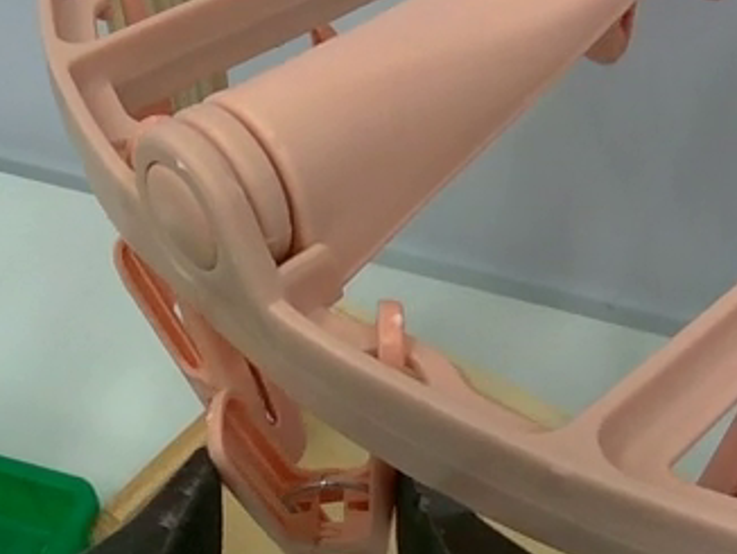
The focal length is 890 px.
Prompt: For this image, determine the depth of the spot at pixel (720,383). Reply in plain English.
Response: The camera sees the spot at pixel (720,383) at a depth of 11.7 cm.

Prompt: Quick one: depth of the spot at pixel (367,408)? Reply in plain English.
Response: The spot at pixel (367,408) is at a depth of 11.5 cm.

Prompt: How far away does the spot at pixel (489,433) sit from the point where this was shot? Reply in plain English.
Response: In this image, the depth of the spot at pixel (489,433) is roughly 10.5 cm.

Prompt: Say which is nearer to the lens: the spot at pixel (498,462) or the spot at pixel (446,331). Reply in plain English.
Response: From the camera's viewpoint, the closer of the spot at pixel (498,462) and the spot at pixel (446,331) is the spot at pixel (498,462).

